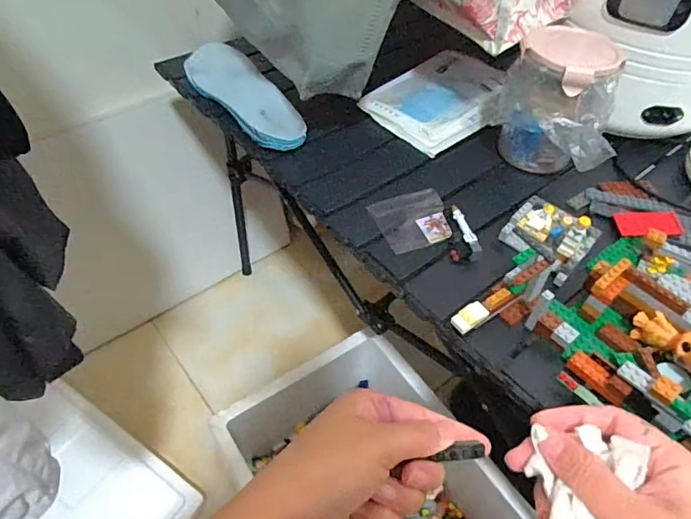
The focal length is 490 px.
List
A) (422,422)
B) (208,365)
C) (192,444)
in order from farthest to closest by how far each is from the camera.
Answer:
(208,365) → (192,444) → (422,422)

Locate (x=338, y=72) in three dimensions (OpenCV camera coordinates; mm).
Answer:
(-7, -200, 528)

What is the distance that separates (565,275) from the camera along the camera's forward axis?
483mm

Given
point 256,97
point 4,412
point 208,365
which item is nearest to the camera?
point 4,412

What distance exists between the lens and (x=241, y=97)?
667 millimetres

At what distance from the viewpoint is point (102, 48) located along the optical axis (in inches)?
30.91

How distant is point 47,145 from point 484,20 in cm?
67.4

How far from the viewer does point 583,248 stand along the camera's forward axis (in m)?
0.49

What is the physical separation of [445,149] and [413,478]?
0.44 m

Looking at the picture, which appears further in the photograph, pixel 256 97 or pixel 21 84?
pixel 21 84

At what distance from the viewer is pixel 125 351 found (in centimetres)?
97.7

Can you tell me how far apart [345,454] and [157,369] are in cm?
78.9

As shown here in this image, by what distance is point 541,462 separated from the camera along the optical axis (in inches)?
10.93

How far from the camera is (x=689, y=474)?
0.26m

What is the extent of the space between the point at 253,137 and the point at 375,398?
416 mm

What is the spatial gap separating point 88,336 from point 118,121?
16.01 inches

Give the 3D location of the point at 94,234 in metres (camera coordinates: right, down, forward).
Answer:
(-0.465, -0.046, 0.911)

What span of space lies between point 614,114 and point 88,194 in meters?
0.83

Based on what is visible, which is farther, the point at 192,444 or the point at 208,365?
the point at 208,365

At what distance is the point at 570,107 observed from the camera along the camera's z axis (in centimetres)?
52.4

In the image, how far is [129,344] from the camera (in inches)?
39.05

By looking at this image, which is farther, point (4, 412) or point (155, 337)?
point (155, 337)

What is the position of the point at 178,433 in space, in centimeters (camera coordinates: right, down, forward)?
(-28.9, 30.1, 85.3)
